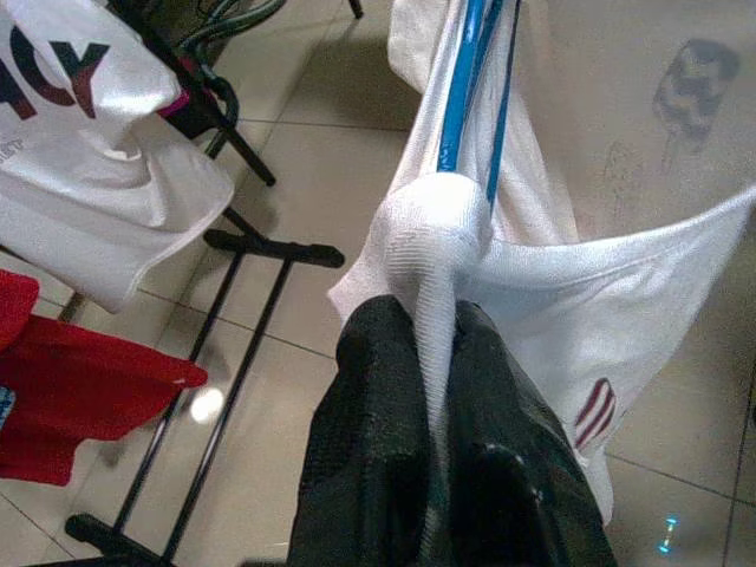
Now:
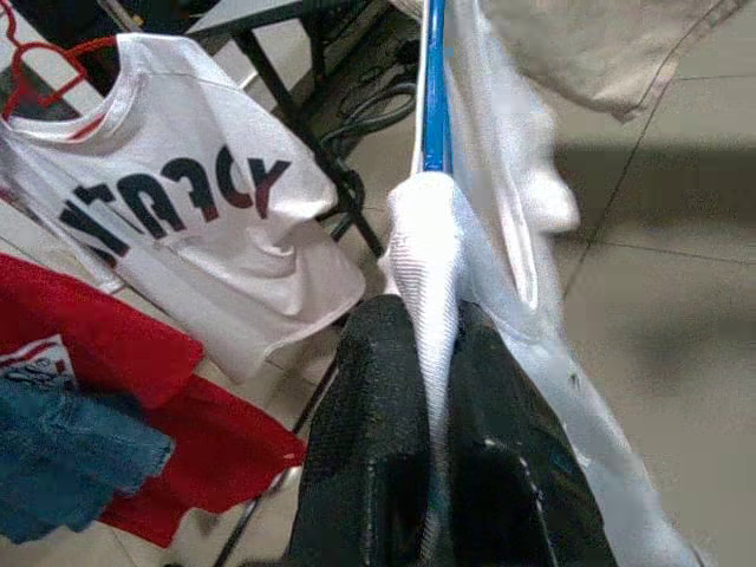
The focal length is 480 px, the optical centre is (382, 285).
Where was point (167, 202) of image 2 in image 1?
out of view
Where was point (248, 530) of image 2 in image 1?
[158, 458]
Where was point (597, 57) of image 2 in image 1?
out of view
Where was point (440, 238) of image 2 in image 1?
moved
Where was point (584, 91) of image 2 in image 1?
out of view
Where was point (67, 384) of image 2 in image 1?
out of view
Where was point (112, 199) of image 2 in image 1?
out of view
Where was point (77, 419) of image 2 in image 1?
out of view
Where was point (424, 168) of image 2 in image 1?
on the gripper
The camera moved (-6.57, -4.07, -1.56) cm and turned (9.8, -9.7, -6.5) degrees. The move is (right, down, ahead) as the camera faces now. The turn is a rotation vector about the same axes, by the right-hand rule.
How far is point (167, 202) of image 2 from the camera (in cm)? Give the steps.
In image 1: out of view, so can't triangulate
Depth by eye ≈ 70.1 cm
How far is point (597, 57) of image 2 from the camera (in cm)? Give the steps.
In image 1: out of view, so can't triangulate
Depth by eye ≈ 45.3 cm
